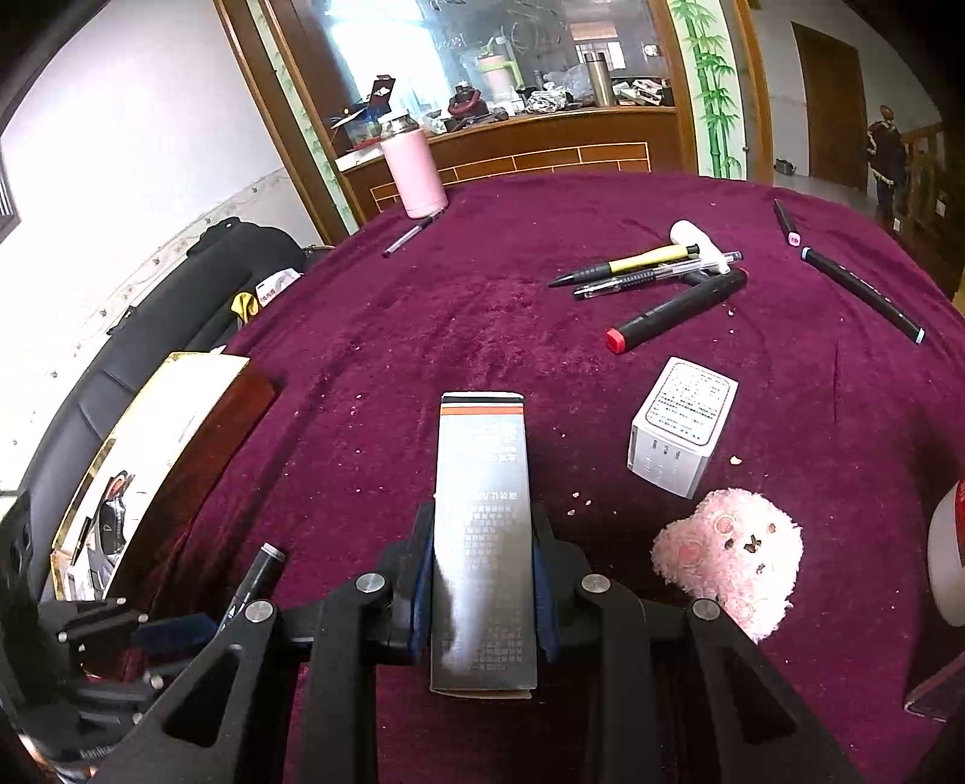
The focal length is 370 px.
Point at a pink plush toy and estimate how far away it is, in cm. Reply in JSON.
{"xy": [730, 555], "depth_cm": 9.5}
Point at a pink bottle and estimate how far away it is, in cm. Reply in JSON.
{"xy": [414, 169], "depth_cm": 45.0}
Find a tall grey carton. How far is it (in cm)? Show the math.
Position in the image: (482, 518)
Edge pixels: (433, 545), (532, 545)
Apparent size = 532 - 433 = 99 px
Physical size: about 2.7 cm
Distance = focal length * physical size / apparent size = 370 * 2.7 / 99 = 10.1 cm
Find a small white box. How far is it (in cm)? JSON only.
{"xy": [681, 423], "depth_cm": 12.8}
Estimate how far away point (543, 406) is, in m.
0.198
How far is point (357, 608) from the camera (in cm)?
6.8
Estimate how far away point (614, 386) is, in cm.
19.3
